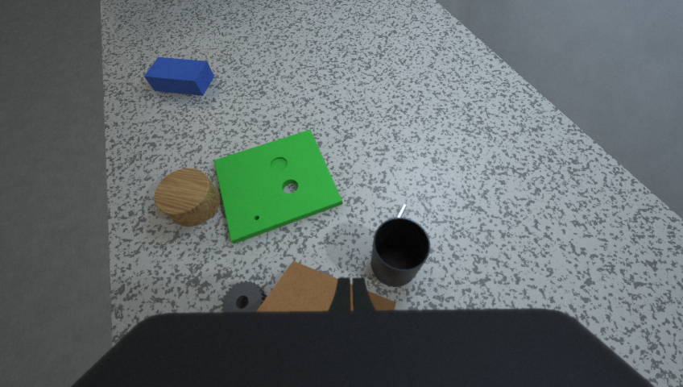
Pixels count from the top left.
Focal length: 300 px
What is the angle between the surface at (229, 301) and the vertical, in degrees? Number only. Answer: 90
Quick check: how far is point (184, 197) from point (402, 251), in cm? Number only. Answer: 21.5
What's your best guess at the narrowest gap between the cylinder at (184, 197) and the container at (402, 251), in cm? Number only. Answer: 16.7
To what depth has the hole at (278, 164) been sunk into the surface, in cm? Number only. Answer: 0.3
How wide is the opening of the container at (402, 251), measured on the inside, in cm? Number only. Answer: 4.1
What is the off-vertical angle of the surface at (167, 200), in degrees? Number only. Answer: 90
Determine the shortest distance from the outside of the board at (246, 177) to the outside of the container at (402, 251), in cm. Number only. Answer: 5.8
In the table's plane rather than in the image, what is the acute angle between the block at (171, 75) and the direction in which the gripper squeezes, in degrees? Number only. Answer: 11
